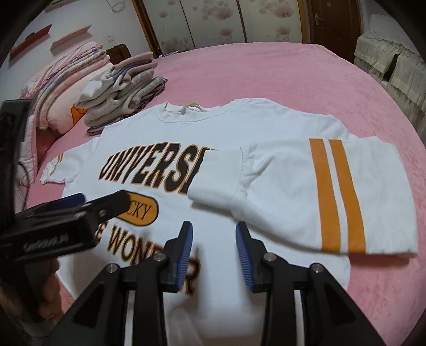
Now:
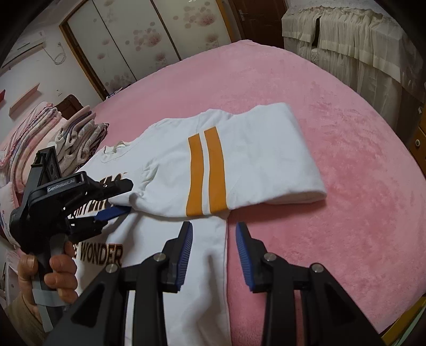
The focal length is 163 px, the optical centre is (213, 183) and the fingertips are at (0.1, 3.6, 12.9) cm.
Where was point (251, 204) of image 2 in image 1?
[383, 254]
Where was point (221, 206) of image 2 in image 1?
[361, 249]
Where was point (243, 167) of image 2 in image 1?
[374, 206]
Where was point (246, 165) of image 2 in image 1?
[376, 206]
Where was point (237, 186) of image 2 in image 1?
[373, 229]
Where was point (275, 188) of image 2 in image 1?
[401, 244]
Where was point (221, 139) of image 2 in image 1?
[348, 160]
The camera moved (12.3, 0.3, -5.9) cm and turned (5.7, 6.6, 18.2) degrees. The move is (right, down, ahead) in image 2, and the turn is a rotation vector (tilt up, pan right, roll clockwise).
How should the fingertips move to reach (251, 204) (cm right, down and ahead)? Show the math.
In image 1: (383, 254)
Lens distortion: too large to triangulate
Depth by eye ≈ 15.5 cm
Right of the camera = (x - centre x) · depth / focal length = (251 - 213) · 15.5 / 163 = 3.6 cm
Down from the camera = (y - centre y) · depth / focal length = (204 - 183) · 15.5 / 163 = 2.0 cm
Offset = (right, down, depth) - fingertips = (3.6, 2.0, 15.5) - (0.1, 3.6, 12.9) = (3.5, -1.6, 2.6) cm
Between the fingers? no
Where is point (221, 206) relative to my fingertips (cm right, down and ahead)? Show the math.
In image 1: (361, 249)
Lens distortion: too large to triangulate
Depth by eye ≈ 16.6 cm
Right of the camera = (x - centre x) · depth / focal length = (221 - 213) · 16.6 / 163 = 0.8 cm
Down from the camera = (y - centre y) · depth / focal length = (206 - 183) · 16.6 / 163 = 2.3 cm
Offset = (right, down, depth) - fingertips = (0.8, 2.3, 16.6) - (0.1, 3.6, 12.9) = (0.7, -1.3, 3.7) cm
Between the fingers? no
